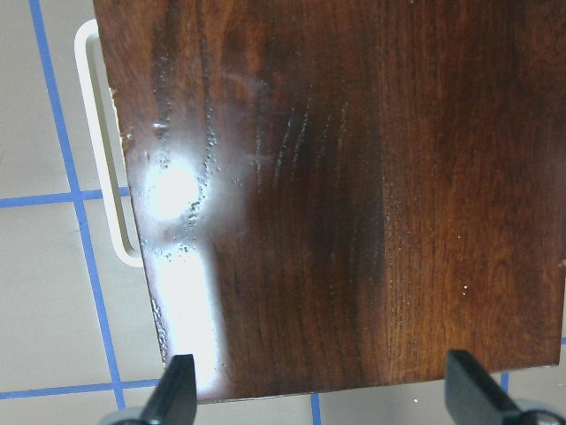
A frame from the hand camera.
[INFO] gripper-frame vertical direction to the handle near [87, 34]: up
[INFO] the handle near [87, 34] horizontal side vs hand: left
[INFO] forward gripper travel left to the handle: 4.7 in
